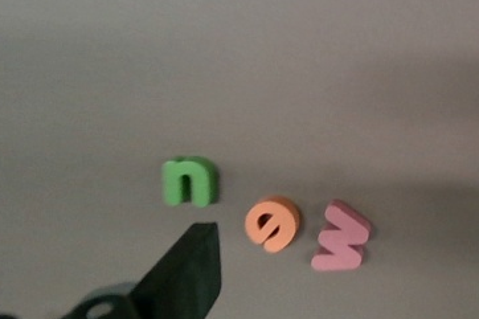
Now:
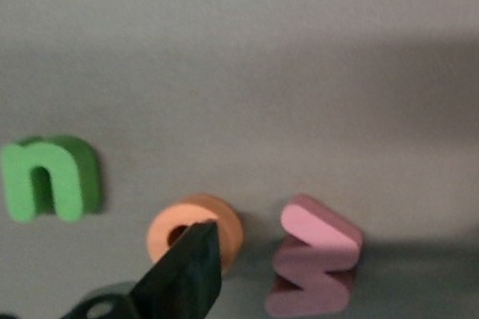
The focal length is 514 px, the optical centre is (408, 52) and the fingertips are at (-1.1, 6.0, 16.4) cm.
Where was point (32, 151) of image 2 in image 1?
[181, 165]
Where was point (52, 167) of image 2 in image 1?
[192, 175]
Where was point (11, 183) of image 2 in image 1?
[168, 183]
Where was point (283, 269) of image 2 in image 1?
[323, 242]
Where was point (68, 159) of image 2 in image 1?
[202, 171]
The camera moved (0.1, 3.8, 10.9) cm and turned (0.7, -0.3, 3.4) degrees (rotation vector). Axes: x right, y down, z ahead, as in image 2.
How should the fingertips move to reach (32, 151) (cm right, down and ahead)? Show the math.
Match in image 1: (181, 165)
Lens distortion: small
With the camera's turn undone = (181, 165) rotated by (-0.7, 0.3, -3.4) degrees = (191, 185)
Shift in x = 191 - 32 = 159 px
Pixels from centre = 191 - 408 = -217 px
Depth = (focal length * move right - pixels from centre * move ahead) / shift = (514 * 0.1 - (-217) * 10.9) / 159 = (51.4 - (-2365.3)) / 159 = 2416.7 / 159 = 15.2 cm
Right of the camera ≈ -11.3 cm
Down from the camera ≈ 3.0 cm
Offset = (right, down, depth) - fingertips = (-11.3, 3.0, 15.2) - (-1.1, 6.0, 16.4) = (-10.2, -3.0, -1.2) cm
Between the fingers? no
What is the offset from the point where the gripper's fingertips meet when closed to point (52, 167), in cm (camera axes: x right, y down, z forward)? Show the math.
Match in image 1: (192, 175)
Lens distortion: small
With the camera's turn undone = (192, 175) rotated by (-0.7, 0.3, -3.4) degrees = (202, 194)
Shift in x = 202 - 52 = 150 px
Pixels from centre = 202 - 408 = -206 px
Depth = (focal length * move right - pixels from centre * move ahead) / shift = (514 * 0.1 - (-206) * 10.9) / 150 = (51.4 - (-2245.4)) / 150 = 2296.8 / 150 = 15.3 cm
Right of the camera = (x - centre x) * depth / focal length = (52 - 408) * 15.3 / 514 = -10.6 cm
Down from the camera = (y - centre y) * depth / focal length = (167 - 52) * 15.3 / 514 = 3.4 cm
Offset = (right, down, depth) - fingertips = (-10.6, 3.4, 15.3) - (-1.1, 6.0, 16.4) = (-9.5, -2.6, -1.1) cm
Between the fingers? no
